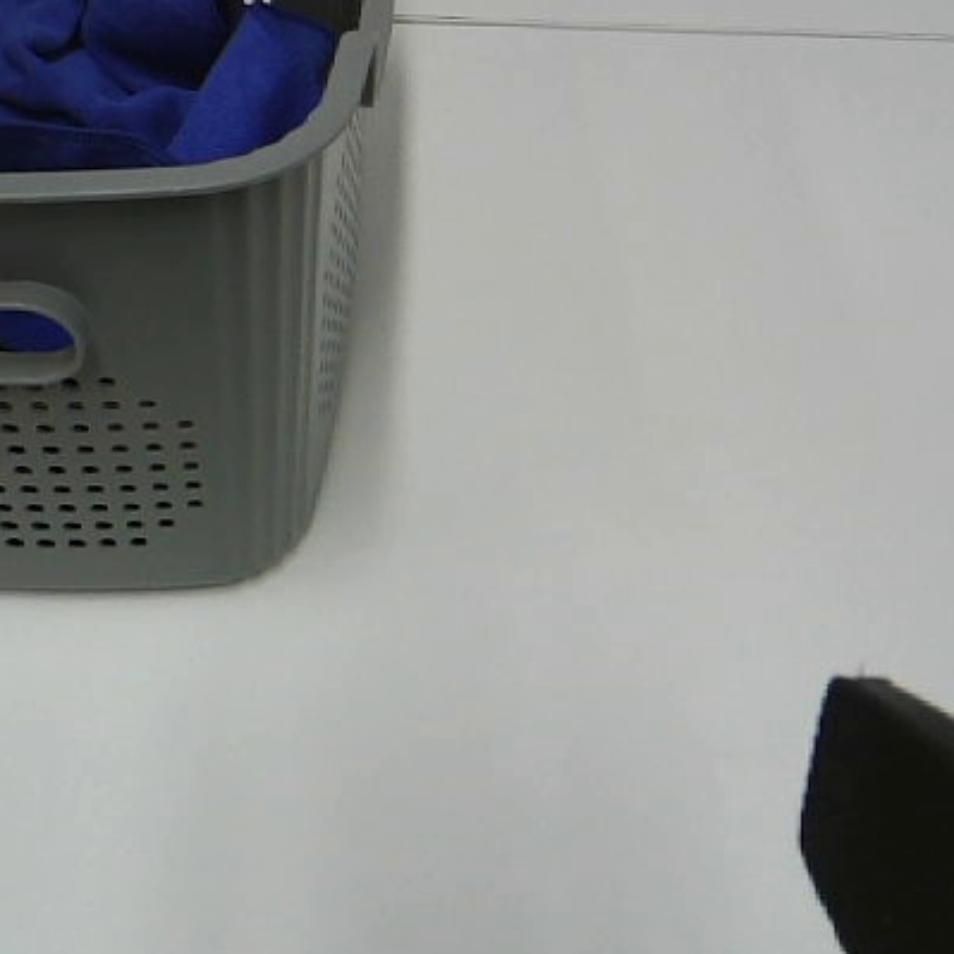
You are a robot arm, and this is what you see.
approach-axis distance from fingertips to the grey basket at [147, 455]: 236 millimetres.
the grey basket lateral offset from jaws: Left by 55 millimetres.
